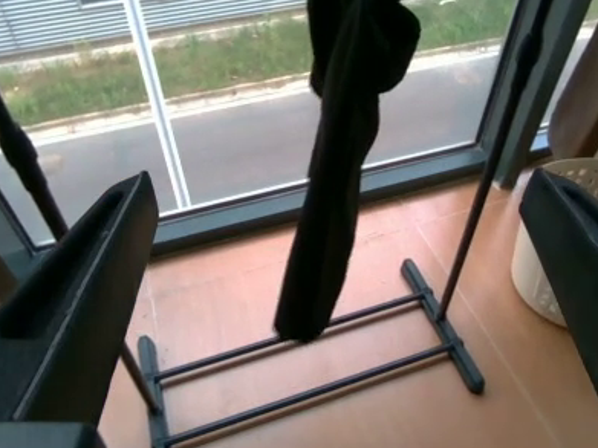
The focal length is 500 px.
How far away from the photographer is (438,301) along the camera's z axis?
139.3cm

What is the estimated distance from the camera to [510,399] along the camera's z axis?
50.41 inches

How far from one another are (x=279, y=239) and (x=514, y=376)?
29.85 inches

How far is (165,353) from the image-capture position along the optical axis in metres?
1.297

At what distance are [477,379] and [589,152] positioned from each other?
826mm

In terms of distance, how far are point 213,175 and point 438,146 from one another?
78.7 centimetres

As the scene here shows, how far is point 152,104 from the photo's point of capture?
1216 mm

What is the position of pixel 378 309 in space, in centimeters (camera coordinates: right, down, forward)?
(21.8, 23.3, 136.2)

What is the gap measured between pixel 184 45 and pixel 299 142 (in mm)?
467

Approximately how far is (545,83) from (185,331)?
120.7 cm

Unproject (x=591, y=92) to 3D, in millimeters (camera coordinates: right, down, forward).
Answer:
(859, -387, 1423)

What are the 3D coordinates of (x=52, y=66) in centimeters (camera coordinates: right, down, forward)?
(-52.9, -34.0, 106.0)

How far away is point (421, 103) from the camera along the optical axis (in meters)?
1.532

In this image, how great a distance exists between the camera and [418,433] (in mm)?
1219

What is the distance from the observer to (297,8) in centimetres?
116.1

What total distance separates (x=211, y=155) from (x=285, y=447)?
2.556 ft

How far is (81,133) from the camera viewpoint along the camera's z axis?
120.1 cm

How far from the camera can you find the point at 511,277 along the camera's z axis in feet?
4.802
